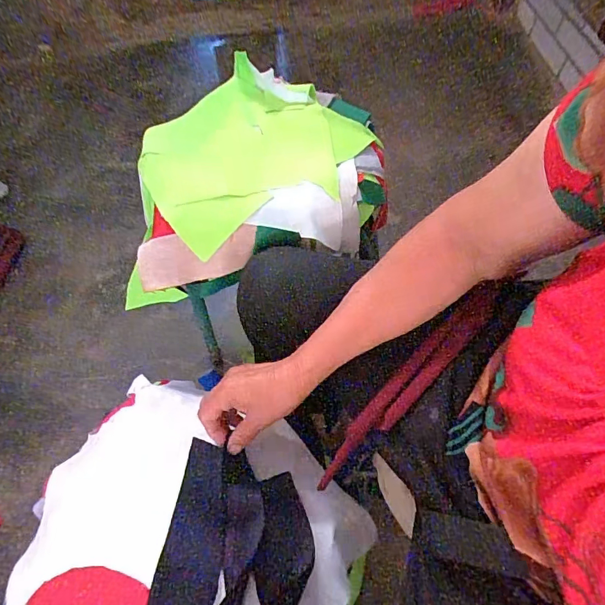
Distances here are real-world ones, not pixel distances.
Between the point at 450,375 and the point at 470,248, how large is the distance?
0.120 m

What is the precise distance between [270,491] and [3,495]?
686 mm

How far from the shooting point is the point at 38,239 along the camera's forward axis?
1201 mm

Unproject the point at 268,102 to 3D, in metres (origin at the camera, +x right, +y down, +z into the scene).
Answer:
(-0.051, -0.303, 0.658)

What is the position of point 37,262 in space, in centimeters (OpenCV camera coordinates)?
(-74.0, -11.2, 121.2)

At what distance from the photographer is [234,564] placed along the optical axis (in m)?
0.421

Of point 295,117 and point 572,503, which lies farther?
point 295,117

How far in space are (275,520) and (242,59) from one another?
2.151 feet

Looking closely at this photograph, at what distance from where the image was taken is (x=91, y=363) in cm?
98.8

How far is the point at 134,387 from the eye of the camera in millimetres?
585

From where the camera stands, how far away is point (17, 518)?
82.3 cm

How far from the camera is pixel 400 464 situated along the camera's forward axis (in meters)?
0.416

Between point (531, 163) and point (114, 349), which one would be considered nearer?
point (531, 163)

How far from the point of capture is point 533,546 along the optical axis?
1.002 feet

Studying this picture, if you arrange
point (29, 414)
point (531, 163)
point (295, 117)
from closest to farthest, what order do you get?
1. point (531, 163)
2. point (295, 117)
3. point (29, 414)

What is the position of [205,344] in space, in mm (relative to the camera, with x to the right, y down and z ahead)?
(-218, 95, 972)

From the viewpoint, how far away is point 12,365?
97.8 cm

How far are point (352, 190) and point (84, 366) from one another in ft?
2.498

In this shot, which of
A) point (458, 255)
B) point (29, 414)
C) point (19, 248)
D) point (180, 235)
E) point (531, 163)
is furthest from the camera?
point (19, 248)

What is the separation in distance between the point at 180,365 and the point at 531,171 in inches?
32.45

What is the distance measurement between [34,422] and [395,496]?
80.8cm

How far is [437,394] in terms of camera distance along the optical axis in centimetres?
40.9

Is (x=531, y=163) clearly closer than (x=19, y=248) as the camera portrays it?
Yes
